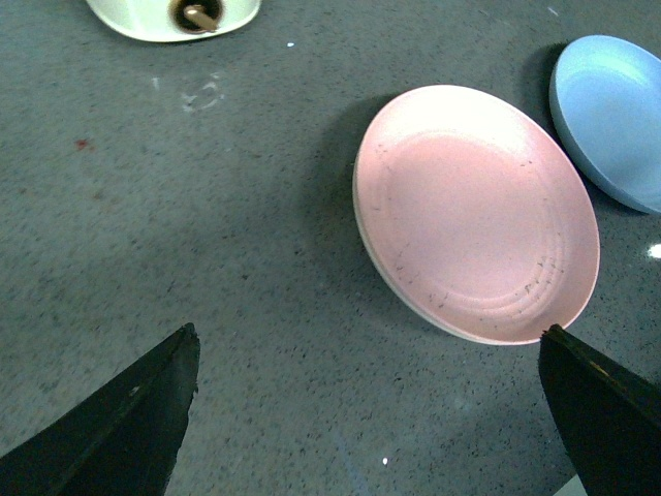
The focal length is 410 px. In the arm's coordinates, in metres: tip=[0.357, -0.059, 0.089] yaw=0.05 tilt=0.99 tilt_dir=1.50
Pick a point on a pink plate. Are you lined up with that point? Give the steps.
Pink plate: at (476, 214)
Going straight down, the gripper lands at: (286, 409)
Error right in the picture ≈ 0.146 m
Error up in the picture ≈ 0.156 m
Picture right, in the arm's axes = (cos(yaw), sin(yaw)) = (cos(0.05), sin(0.05)) = (0.999, 0.050)
Picture up, in the arm's axes = (-sin(yaw), cos(yaw)) = (-0.050, 0.999)
Move = error right * picture right + error up * picture up = 0.146 * (0.999, 0.050) + 0.156 * (-0.050, 0.999) = (0.138, 0.163) m
Target = tip + move = (0.357, -0.059) + (0.138, 0.163) = (0.495, 0.104) m
Length of the move = sqrt(0.138^2 + 0.163^2) = 0.214 m
Lined up (within 0.02 m)? 0.214 >= 0.02, so no
